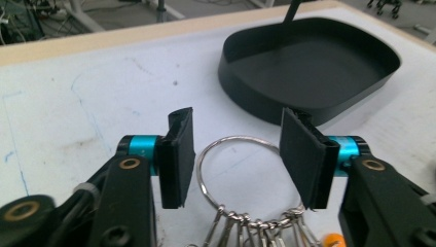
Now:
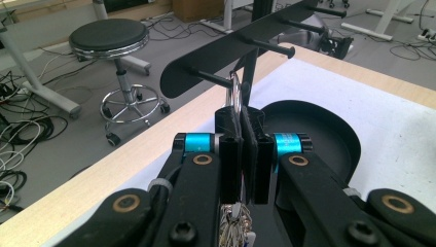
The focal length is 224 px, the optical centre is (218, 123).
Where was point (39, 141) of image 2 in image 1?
hidden
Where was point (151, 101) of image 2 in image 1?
hidden
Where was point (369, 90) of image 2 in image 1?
[414, 45]
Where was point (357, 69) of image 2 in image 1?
[404, 33]
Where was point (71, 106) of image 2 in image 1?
hidden
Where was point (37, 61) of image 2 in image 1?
out of view
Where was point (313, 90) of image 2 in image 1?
hidden
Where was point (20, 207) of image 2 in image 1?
hidden
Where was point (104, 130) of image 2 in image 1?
hidden
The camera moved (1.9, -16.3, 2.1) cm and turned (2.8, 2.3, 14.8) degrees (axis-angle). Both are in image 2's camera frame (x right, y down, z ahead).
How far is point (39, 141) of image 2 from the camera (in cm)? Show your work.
Match in image 1: hidden, so can't triangulate
Estimated depth: about 115.2 cm
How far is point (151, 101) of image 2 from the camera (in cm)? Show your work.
Match in image 1: hidden, so can't triangulate
Estimated depth: about 137.5 cm
